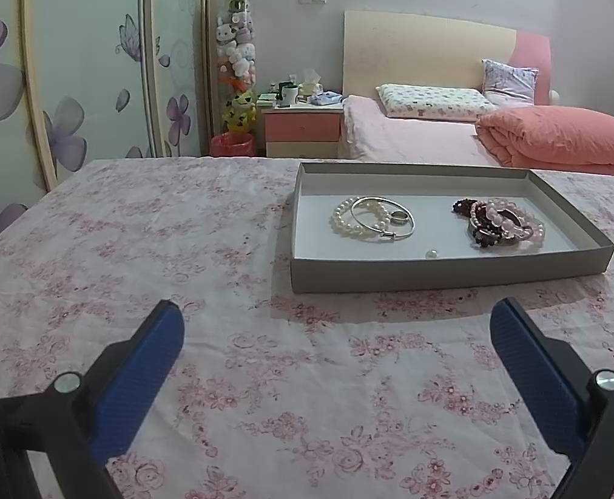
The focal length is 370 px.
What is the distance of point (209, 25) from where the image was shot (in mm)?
1948

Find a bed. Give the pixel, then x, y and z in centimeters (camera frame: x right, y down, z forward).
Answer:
[425, 133], at (56.0, -54.7, 164.8)

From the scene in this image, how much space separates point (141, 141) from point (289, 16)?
4.155 feet

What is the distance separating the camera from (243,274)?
0.328 metres

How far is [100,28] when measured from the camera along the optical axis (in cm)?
98.9

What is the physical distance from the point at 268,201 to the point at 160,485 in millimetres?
339

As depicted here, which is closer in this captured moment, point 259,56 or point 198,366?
point 198,366

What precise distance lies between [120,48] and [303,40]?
50.63 inches

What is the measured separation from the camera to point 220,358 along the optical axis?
0.818 feet

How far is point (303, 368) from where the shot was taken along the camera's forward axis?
0.799 ft

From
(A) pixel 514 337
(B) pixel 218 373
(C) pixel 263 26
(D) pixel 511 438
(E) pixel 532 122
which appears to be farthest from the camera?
(C) pixel 263 26

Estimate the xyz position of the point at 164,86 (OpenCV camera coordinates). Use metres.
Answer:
(-0.704, -0.755, 1.573)

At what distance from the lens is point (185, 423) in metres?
0.204

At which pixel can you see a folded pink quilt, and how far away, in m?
[564,142], 1.116 m

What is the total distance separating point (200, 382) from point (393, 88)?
2.112 m

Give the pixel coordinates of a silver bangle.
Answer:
(388,221)

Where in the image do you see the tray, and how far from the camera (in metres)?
(449, 275), 0.294 metres

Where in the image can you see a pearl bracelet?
(355, 224)

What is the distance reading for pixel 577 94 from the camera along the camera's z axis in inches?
83.17

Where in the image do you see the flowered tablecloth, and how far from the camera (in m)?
(291,424), 0.208 m

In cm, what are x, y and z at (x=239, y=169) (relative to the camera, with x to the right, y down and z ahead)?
(-10.0, -11.6, 53.2)

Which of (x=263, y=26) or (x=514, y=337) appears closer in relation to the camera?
(x=514, y=337)

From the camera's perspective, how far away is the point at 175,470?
0.176 m
